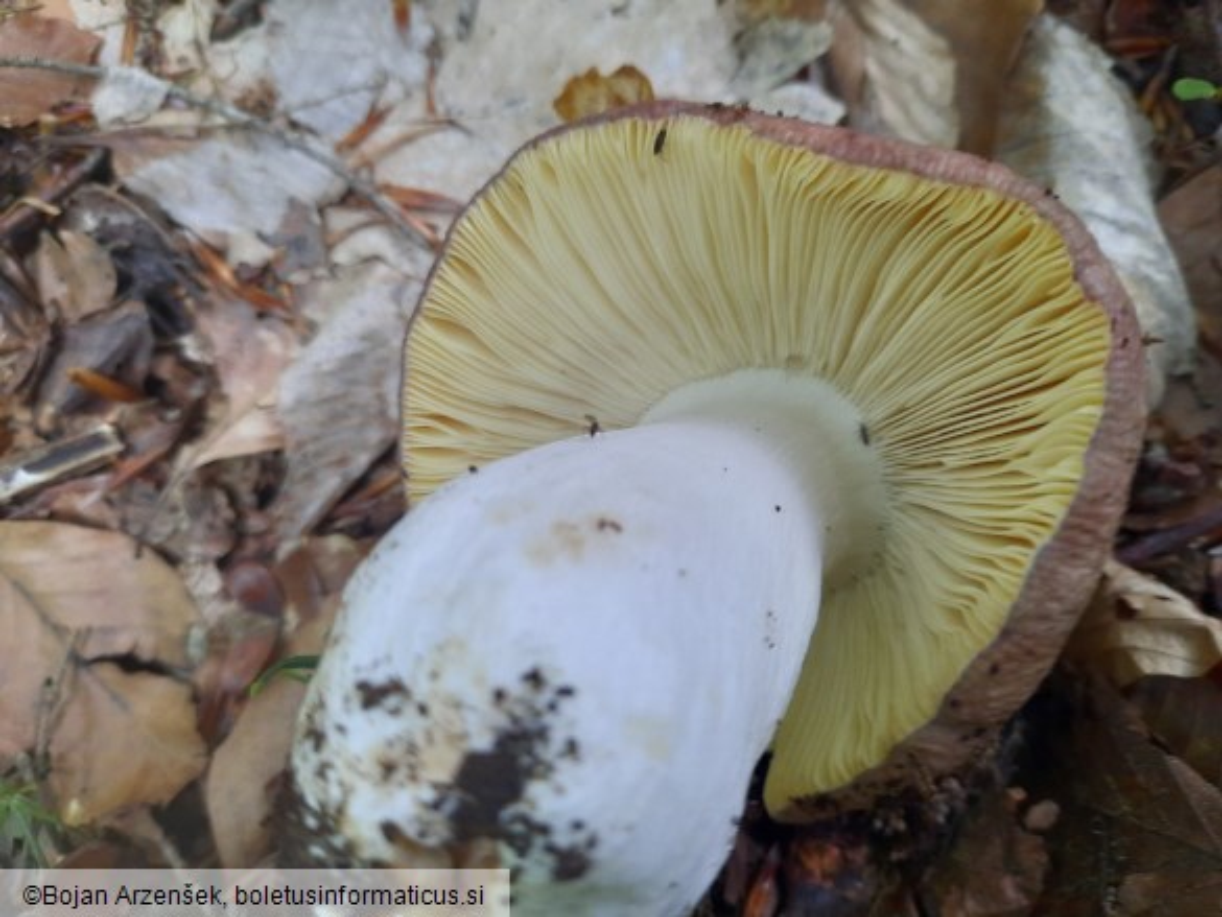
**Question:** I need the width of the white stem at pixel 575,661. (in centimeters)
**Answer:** Just about 5.0 centimeters.

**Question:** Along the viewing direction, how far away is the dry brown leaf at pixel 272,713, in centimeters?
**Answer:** 24.0 centimeters from the camera.

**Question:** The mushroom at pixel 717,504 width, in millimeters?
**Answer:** About 116 millimeters across.

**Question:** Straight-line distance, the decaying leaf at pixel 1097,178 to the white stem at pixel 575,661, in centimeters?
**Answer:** ~12.6 centimeters

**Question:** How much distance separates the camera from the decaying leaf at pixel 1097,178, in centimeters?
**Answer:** 25.2 centimeters, roughly.

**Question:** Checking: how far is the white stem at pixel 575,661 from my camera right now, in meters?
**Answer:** Somewhere near 0.177 meters.

